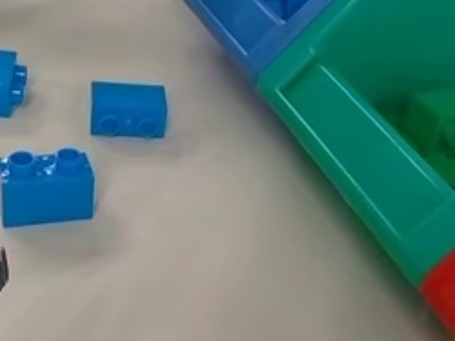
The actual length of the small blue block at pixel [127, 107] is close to thirty-one millimetres.
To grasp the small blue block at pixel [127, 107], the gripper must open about twenty-two millimetres.
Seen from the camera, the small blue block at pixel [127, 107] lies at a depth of two hundred ninety-two millimetres.
